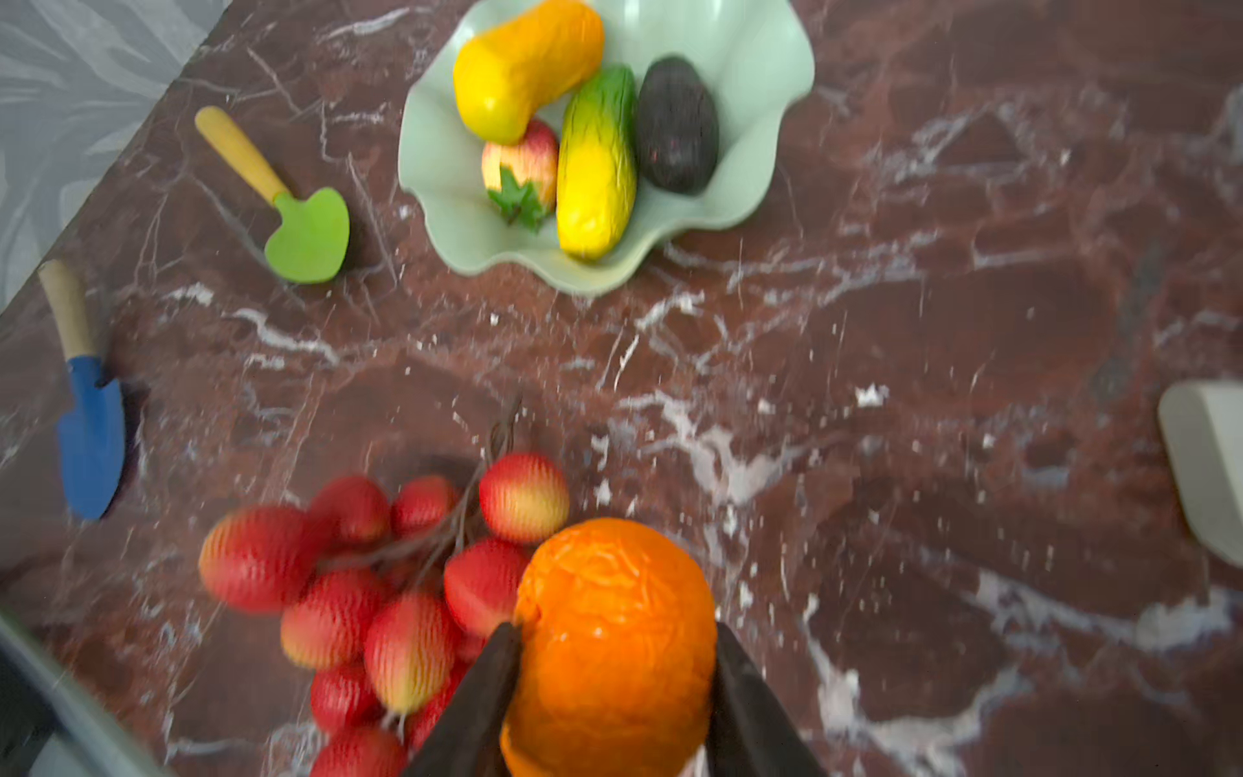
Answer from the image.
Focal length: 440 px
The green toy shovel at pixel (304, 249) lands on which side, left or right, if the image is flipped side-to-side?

right

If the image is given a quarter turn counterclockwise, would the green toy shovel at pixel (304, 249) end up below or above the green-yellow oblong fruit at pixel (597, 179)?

below

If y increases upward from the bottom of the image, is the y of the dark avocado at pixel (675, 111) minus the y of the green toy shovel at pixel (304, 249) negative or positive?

positive

